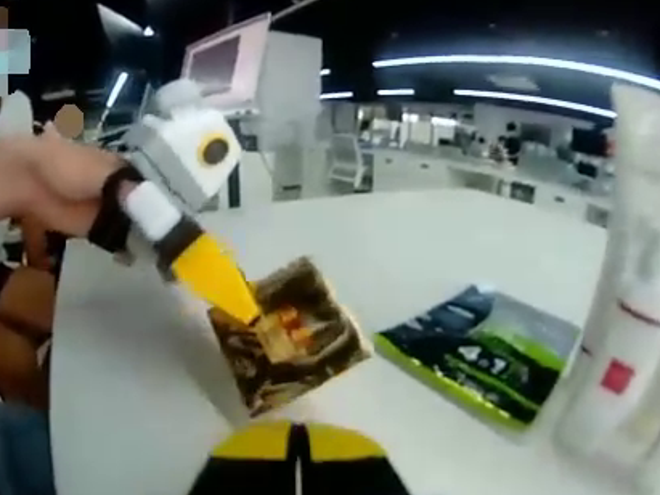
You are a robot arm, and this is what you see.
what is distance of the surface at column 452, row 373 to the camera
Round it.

18 cm.

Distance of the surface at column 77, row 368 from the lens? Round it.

16 cm.

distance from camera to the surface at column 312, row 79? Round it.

414 cm.

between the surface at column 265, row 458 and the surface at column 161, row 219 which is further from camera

The surface at column 161, row 219.

